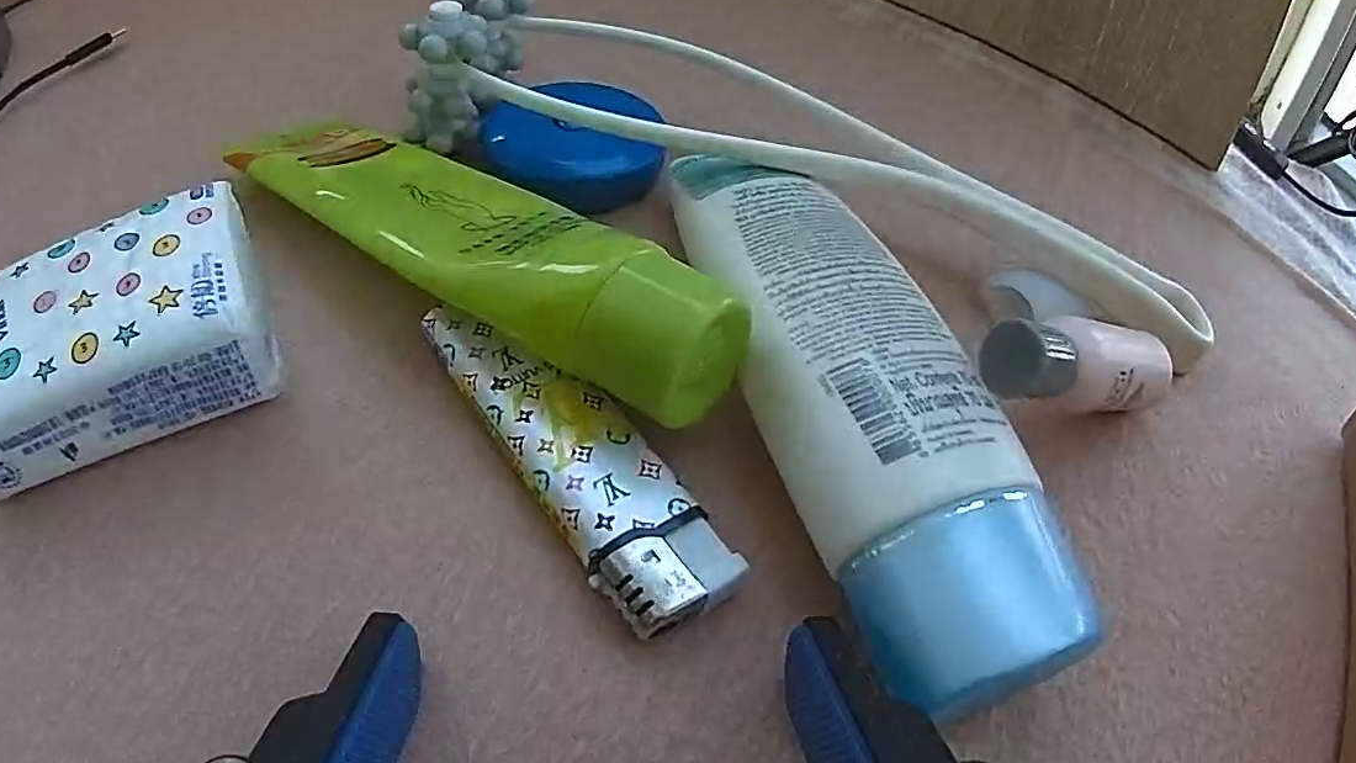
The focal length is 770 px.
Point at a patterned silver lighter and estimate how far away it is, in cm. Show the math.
Position in the image: (584, 478)
Edges: (530, 493), (624, 417)
Size in pixels = √((624 − 530)² + (493 − 417)²) = 121 px
Real size ≈ 2.2 cm
Depth = focal length × real size / size in pixels = 770 × 2.2 / 121 = 14.0 cm
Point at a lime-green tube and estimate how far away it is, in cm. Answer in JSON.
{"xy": [498, 257], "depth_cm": 14.0}
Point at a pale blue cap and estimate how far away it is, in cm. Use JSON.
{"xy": [974, 599], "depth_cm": 10.4}
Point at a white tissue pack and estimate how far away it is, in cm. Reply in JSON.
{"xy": [116, 343], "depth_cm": 12.5}
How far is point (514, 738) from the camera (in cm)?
11.6
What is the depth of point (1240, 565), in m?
0.135
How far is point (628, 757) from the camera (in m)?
0.115
